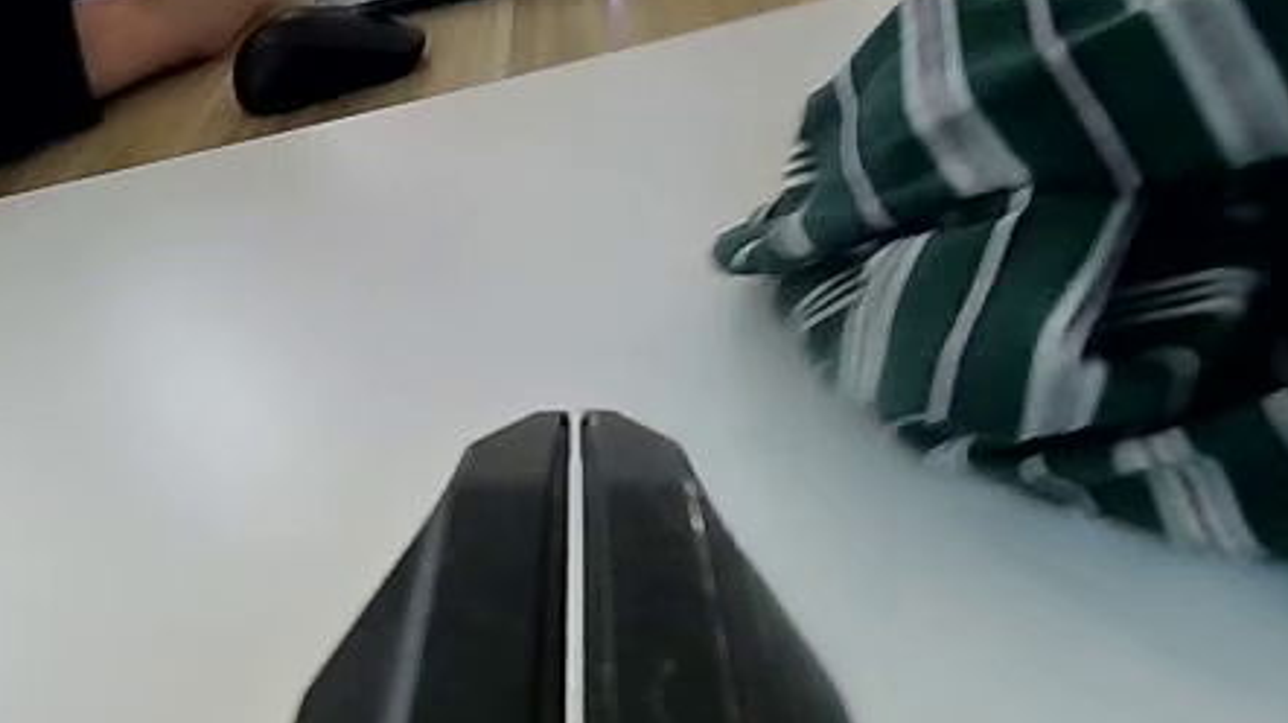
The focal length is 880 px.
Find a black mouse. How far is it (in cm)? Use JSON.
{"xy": [313, 53], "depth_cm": 44.1}
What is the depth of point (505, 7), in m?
0.469
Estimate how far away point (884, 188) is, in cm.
17.7
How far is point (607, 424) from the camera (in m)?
0.087
